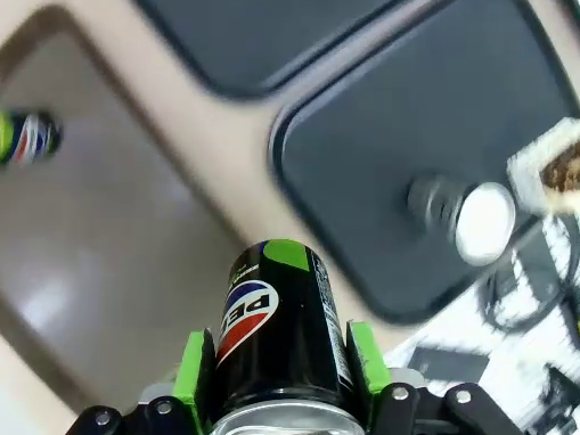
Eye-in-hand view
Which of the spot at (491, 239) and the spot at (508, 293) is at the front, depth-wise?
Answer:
spot at (491, 239)
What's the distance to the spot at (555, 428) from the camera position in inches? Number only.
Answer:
26.3
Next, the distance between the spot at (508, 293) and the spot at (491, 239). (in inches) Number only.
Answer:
15.1
